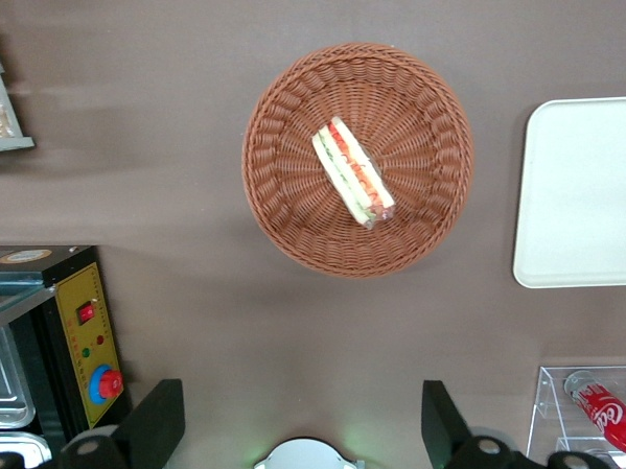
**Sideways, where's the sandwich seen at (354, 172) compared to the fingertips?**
My estimate is 1.4in right.

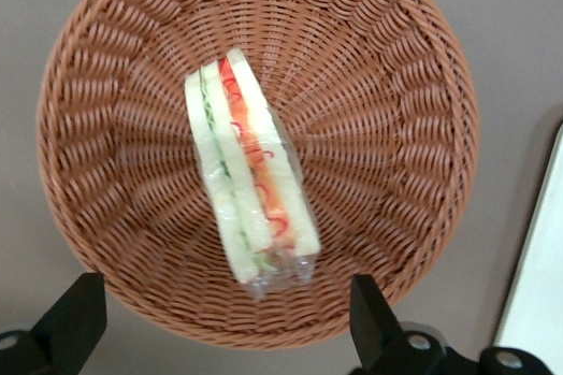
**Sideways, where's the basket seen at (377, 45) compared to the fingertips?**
My estimate is 3.8in right.

